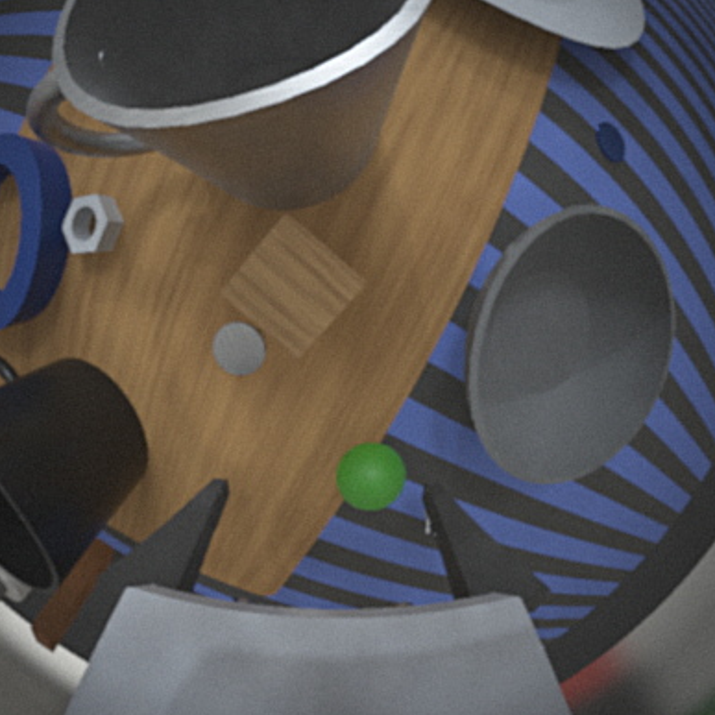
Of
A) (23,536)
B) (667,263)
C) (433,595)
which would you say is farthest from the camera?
(433,595)

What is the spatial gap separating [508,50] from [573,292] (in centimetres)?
12.6

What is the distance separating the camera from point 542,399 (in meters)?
0.152

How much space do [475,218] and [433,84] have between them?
0.214ft

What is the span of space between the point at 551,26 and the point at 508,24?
0.092 ft

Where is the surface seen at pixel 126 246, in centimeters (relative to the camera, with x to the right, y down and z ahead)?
(-10.5, -5.0, 12.5)

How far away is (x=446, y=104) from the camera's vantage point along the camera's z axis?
0.387ft

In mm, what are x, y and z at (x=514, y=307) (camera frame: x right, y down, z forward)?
(70, -21, 141)

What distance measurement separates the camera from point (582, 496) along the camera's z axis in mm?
186

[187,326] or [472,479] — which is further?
[472,479]

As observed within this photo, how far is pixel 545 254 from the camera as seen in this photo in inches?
5.04

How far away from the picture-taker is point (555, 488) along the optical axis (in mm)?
180

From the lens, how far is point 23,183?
8.8cm

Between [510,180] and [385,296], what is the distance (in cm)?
8.0

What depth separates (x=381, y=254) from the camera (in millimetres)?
135

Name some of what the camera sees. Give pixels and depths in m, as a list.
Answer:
- bowl (568, 344): 0.148 m
- mug (244, 37): 0.083 m
- coin (239, 348): 0.140 m
- nut (82, 222): 0.114 m
- block (292, 287): 0.104 m
- ball (370, 475): 0.132 m

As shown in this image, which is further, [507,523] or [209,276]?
[507,523]

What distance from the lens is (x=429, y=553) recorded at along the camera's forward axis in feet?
0.611
